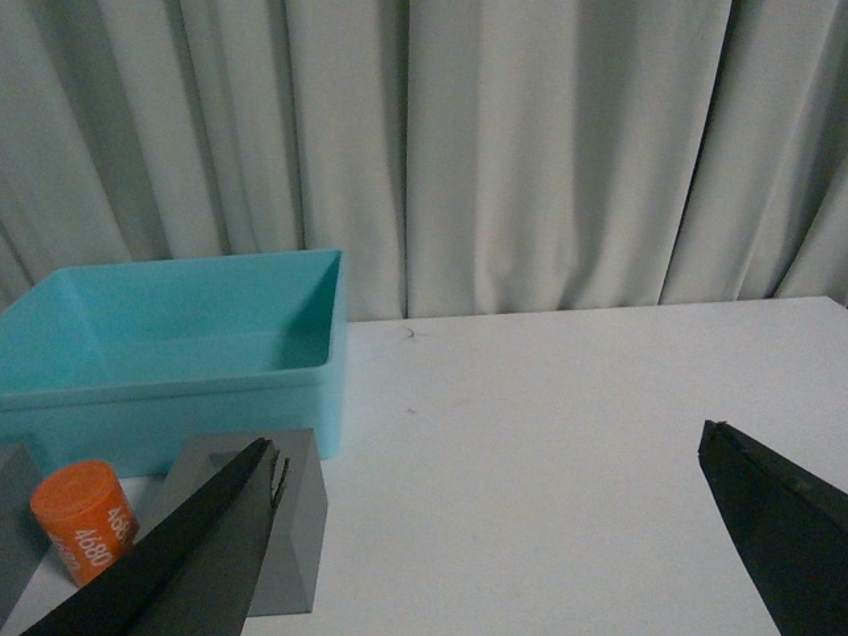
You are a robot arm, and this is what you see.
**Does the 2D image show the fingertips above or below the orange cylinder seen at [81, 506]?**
above

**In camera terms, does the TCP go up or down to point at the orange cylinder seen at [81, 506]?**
down

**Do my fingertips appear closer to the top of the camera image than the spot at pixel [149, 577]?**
yes

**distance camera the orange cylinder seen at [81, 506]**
12.8 inches

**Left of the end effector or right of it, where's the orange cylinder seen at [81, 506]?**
left

